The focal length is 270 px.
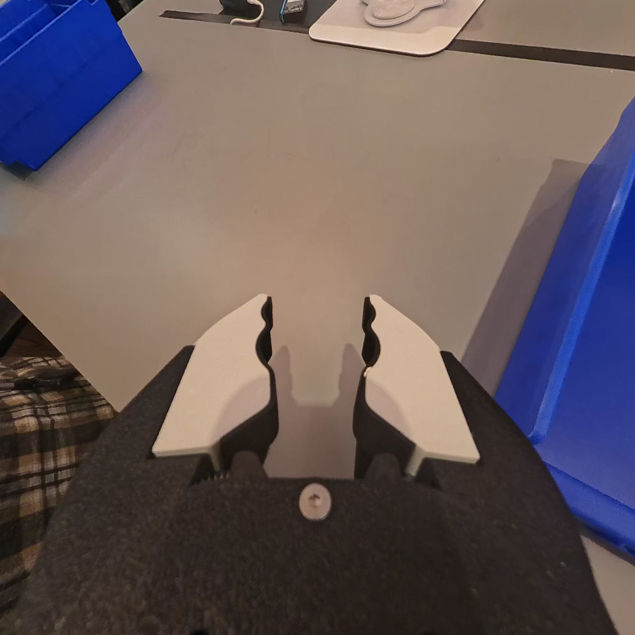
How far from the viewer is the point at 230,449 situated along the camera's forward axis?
6.4 centimetres

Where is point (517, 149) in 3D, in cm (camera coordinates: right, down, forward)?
(20.6, -17.3, 27.5)

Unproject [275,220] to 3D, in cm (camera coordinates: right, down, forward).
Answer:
(-4.7, -11.0, 30.2)

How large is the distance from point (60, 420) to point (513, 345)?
1.516ft

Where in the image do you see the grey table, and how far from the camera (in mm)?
[275, 172], 331 mm

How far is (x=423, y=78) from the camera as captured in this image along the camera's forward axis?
1.116 feet

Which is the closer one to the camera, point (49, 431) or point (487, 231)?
point (487, 231)

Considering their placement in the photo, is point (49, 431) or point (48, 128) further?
point (48, 128)

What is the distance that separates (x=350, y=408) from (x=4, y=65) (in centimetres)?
61.9

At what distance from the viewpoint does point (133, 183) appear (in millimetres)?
377

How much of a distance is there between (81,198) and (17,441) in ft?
1.057

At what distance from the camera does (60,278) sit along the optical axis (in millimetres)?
334

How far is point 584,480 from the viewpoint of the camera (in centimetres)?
17.1

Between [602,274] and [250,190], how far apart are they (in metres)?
0.353

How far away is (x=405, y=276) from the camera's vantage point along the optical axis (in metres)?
0.248

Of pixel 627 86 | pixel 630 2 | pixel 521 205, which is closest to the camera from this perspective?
pixel 521 205

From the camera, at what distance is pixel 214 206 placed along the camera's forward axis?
0.329 m

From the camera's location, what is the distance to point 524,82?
0.306 metres
